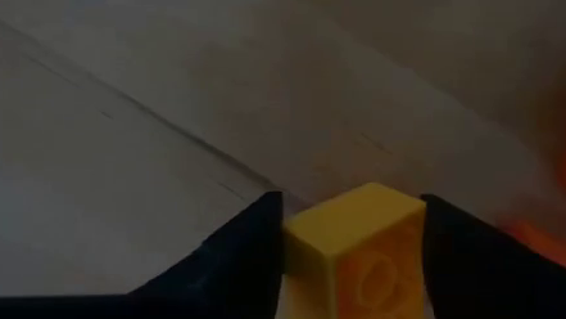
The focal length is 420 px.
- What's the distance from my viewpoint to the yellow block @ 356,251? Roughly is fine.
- 8 cm.
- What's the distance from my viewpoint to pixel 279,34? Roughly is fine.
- 10 cm.
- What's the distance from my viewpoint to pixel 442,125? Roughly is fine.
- 10 cm.
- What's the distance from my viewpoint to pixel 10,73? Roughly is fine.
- 12 cm.
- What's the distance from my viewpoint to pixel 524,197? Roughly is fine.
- 11 cm.
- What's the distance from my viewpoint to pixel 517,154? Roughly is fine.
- 10 cm.
